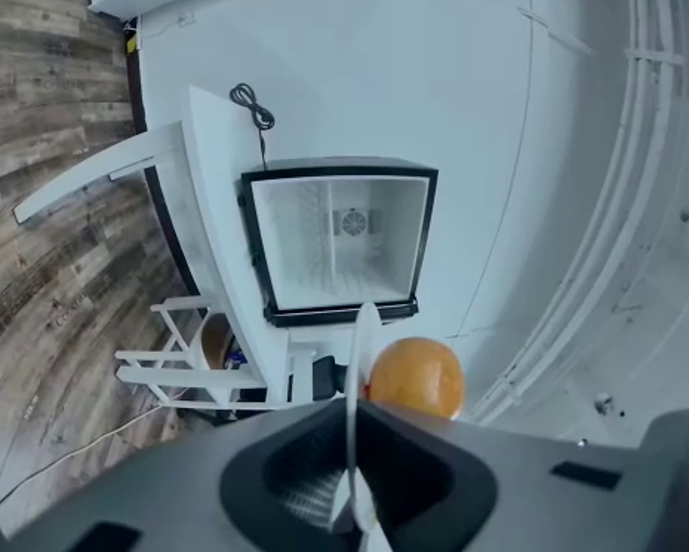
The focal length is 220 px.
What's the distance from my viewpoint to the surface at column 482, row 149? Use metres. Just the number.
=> 0.927
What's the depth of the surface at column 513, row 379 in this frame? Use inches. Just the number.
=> 73.5
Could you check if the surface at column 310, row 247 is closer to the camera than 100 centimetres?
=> yes
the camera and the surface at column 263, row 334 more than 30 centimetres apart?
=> yes
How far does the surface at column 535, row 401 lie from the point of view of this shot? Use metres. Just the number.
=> 1.946
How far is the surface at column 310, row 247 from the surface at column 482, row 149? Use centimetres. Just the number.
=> 97.0
